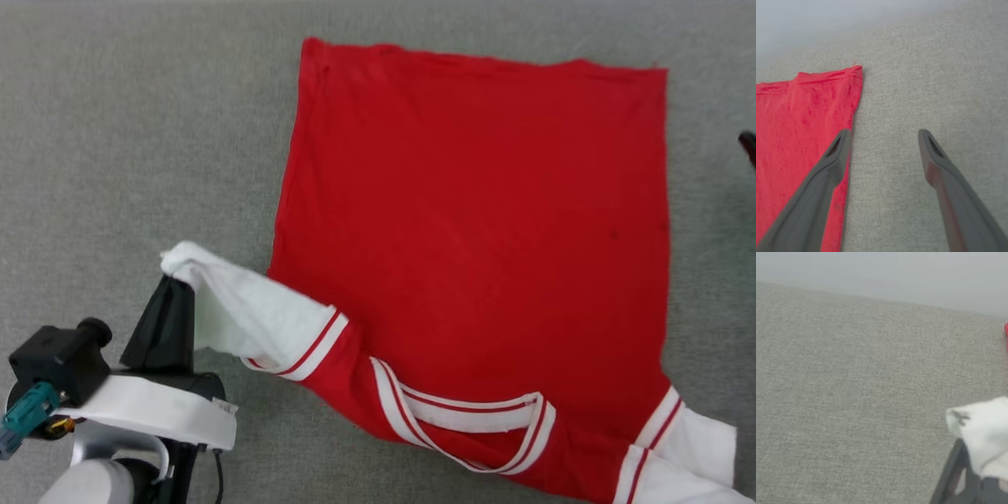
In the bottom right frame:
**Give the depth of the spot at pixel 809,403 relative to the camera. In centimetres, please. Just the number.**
27

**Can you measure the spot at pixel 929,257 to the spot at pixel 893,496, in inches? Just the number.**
16

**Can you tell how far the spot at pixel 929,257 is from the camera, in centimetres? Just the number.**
54

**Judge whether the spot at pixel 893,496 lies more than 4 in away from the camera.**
yes

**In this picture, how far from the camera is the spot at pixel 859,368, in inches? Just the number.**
12

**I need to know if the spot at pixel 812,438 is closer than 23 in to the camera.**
yes

